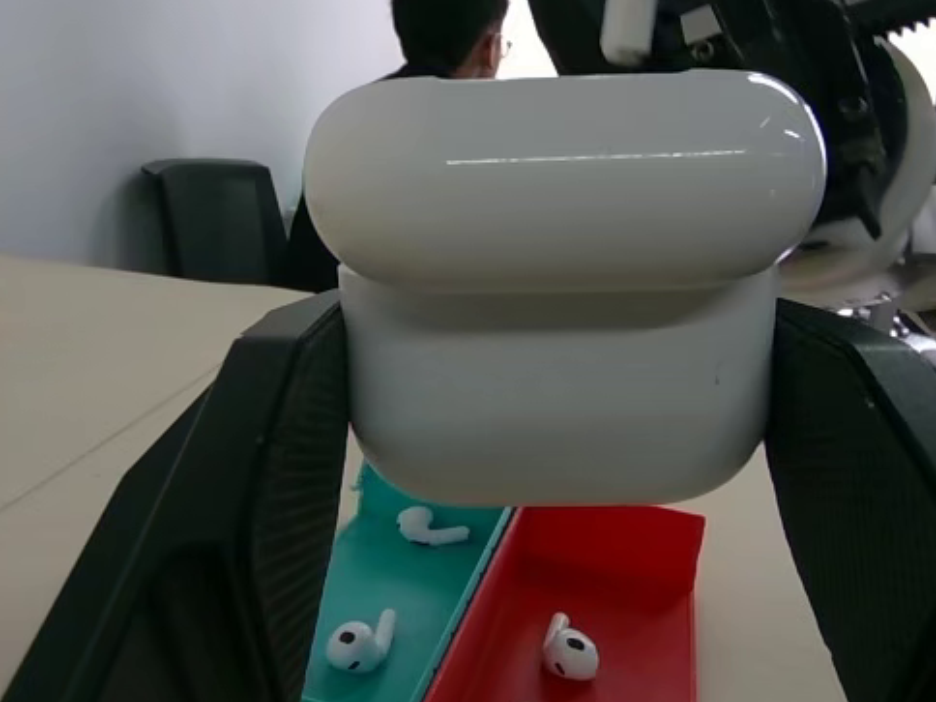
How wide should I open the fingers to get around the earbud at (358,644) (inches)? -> 0.9 in
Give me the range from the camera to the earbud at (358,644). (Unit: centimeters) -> 27.0 cm
